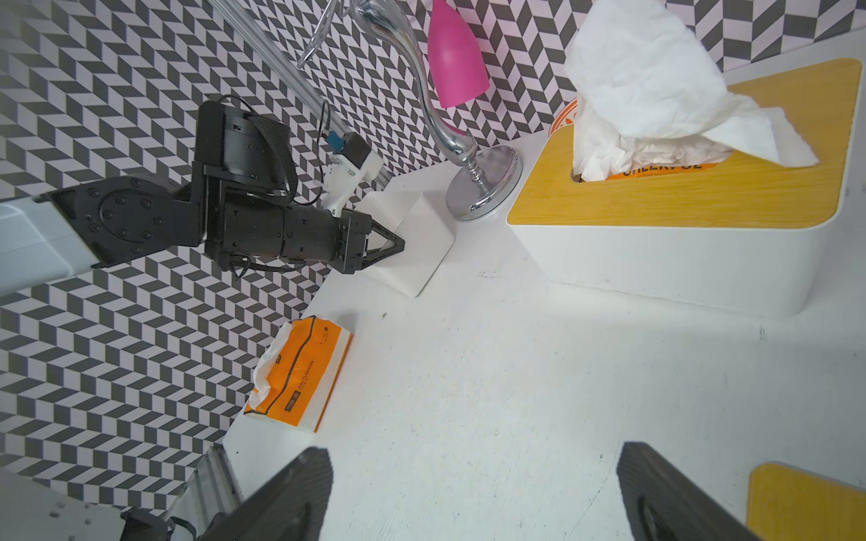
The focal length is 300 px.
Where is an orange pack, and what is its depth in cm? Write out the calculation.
Position in the image: (296, 373)
Endpoints: (261, 357), (333, 384)
Span in pixels = √((333 - 261)² + (384 - 357)²) = 77 px
Actual span ≈ 11.0 cm
Depth = focal length · actual span / span in pixels = 300 · 11.0 / 77 = 42.9 cm
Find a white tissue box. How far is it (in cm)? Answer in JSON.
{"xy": [425, 256], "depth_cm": 46.2}
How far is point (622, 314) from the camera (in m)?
0.272
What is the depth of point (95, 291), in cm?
50.2
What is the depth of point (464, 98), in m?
0.450
